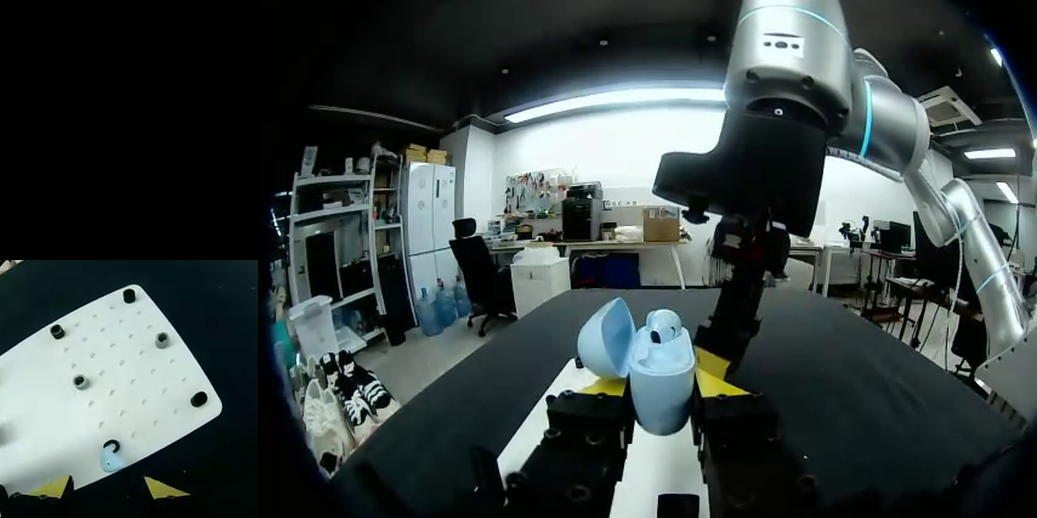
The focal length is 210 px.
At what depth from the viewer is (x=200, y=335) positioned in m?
0.194

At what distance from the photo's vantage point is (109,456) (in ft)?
0.425

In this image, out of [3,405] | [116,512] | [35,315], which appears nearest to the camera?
[116,512]

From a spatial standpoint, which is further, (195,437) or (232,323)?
(232,323)

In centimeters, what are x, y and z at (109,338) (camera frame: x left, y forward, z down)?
(1.8, 18.8, -4.8)

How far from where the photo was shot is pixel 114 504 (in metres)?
0.156

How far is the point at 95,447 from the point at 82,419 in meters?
0.026

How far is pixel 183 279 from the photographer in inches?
8.49

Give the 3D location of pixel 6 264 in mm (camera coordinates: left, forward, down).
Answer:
(425, 545, -465)

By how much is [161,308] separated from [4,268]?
676 millimetres

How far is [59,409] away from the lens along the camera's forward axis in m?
0.172

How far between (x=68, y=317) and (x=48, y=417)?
0.340 ft

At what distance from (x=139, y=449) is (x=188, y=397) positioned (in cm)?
5.9

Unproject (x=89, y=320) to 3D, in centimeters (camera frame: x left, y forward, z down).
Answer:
(3.9, 19.5, -6.9)

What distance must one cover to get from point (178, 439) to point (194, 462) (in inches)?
0.99

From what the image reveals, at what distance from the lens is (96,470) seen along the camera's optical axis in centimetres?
15.7

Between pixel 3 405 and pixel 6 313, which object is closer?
pixel 3 405

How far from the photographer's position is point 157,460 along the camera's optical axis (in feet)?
0.541

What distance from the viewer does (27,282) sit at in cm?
23.4

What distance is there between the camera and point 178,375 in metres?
0.175

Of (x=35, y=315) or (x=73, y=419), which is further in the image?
(x=35, y=315)

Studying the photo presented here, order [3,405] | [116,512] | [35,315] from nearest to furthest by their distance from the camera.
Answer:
1. [116,512]
2. [3,405]
3. [35,315]

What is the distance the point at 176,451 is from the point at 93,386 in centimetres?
9.1
